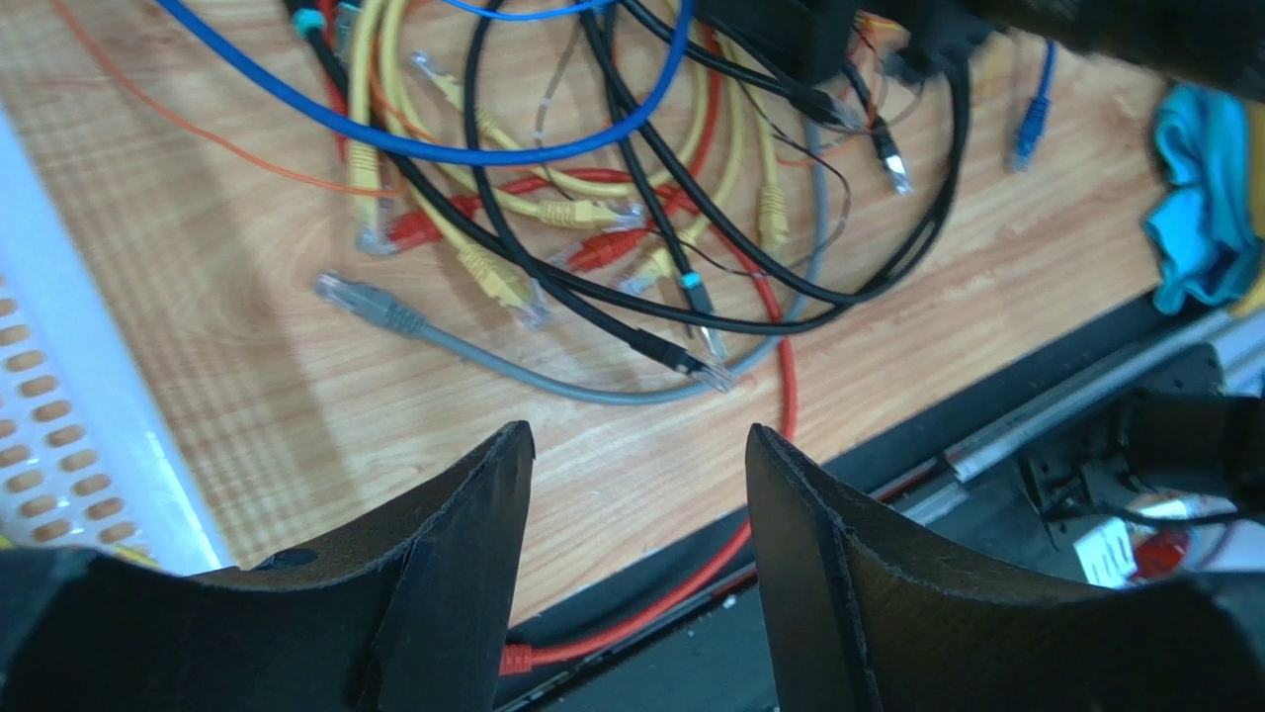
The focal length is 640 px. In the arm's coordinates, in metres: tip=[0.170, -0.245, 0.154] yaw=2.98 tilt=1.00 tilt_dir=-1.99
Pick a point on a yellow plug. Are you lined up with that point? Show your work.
Yellow plug: pixel (564, 214)
Where the gripper would land if it went straight down: (521, 428)
Error right in the picture ≈ 0.012 m
Error up in the picture ≈ 0.092 m
Picture right, in the arm's axes = (cos(yaw), sin(yaw)) = (cos(2.98), sin(2.98)) = (-0.987, 0.161)
Picture up, in the arm's axes = (-sin(yaw), cos(yaw)) = (-0.161, -0.987)
Move = error right * picture right + error up * picture up = 0.012 * (-0.987, 0.161) + 0.092 * (-0.161, -0.987) = (-0.027, -0.089) m
Target = tip + move = (0.170, -0.245) + (-0.027, -0.089) = (0.143, -0.334) m
Length of the move = sqrt((-0.027)^2 + (-0.089)^2) = 0.093 m
Lined up (within 0.02 m)? 0.093 >= 0.02, so no
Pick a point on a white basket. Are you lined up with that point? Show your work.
White basket: pixel (67, 505)
Where the gripper would land if it went straight down: (521, 428)
Error right in the picture ≈ -0.160 m
Error up in the picture ≈ -0.027 m
Picture right, in the arm's axes = (cos(yaw), sin(yaw)) = (cos(2.98), sin(2.98)) = (-0.987, 0.161)
Picture up, in the arm's axes = (-sin(yaw), cos(yaw)) = (-0.161, -0.987)
Move = error right * picture right + error up * picture up = -0.160 * (-0.987, 0.161) + (-0.027) * (-0.161, -0.987) = (0.162, 0.001) m
Target = tip + move = (0.170, -0.245) + (0.162, 0.001) = (0.332, -0.244) m
Length of the move = sqrt(0.162^2 + 0.001^2) = 0.162 m
Lined up (within 0.02 m)? 0.162 >= 0.02, so no
